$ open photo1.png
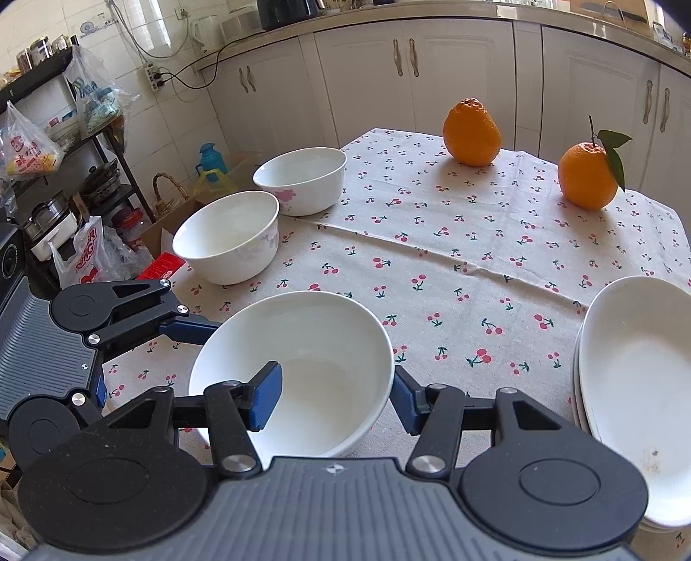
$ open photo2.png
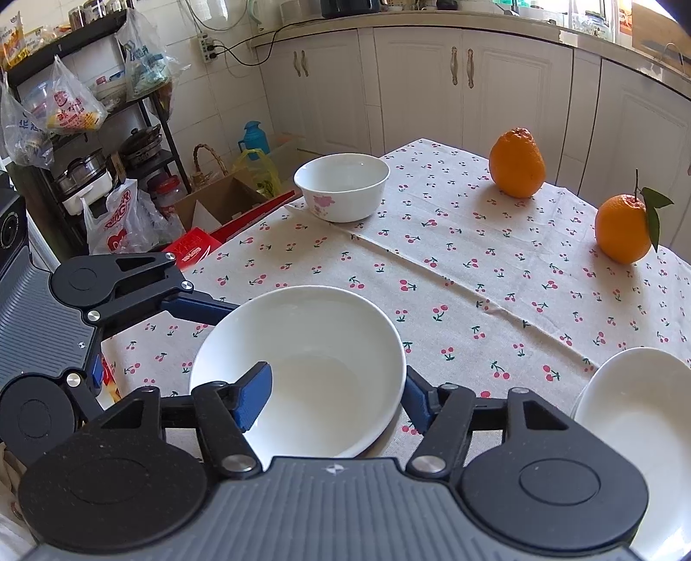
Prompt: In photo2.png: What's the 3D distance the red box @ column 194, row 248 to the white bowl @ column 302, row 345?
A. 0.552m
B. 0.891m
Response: A

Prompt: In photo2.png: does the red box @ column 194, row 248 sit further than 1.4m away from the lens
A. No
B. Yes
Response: A

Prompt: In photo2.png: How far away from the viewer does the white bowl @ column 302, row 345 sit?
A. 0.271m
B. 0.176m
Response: B

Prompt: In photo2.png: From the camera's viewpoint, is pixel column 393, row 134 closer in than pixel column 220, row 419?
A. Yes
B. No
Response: B

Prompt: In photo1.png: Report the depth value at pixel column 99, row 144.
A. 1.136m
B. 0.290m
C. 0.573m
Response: A

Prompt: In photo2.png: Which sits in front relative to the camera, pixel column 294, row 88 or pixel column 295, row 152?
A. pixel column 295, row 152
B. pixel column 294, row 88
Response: B

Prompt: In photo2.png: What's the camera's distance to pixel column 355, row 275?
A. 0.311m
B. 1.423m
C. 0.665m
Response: A

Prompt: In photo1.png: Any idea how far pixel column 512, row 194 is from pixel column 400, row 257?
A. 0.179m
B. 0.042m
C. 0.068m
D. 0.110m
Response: A

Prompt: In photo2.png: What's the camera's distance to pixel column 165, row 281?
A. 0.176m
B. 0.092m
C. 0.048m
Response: A

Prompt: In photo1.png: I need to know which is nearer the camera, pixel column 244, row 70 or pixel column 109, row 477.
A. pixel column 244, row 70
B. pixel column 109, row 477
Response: B

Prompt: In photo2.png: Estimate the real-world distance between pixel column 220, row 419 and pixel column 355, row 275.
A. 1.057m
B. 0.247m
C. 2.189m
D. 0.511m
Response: B

